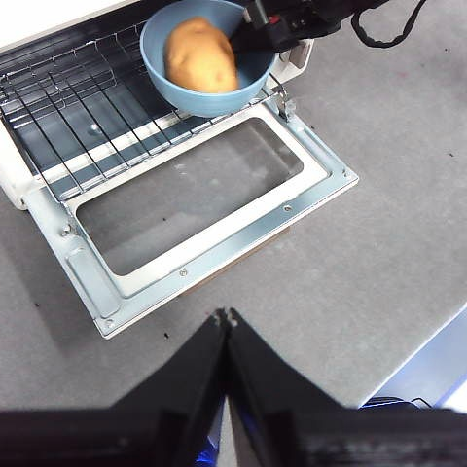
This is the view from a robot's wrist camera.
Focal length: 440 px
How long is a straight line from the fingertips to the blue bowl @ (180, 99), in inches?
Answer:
About 12.0 in.
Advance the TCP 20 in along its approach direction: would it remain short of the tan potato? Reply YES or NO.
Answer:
NO
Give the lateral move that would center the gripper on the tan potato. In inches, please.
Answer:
0.9 in left, roughly.
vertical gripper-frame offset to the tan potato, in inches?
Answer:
That's 3.1 in up, gripper frame.
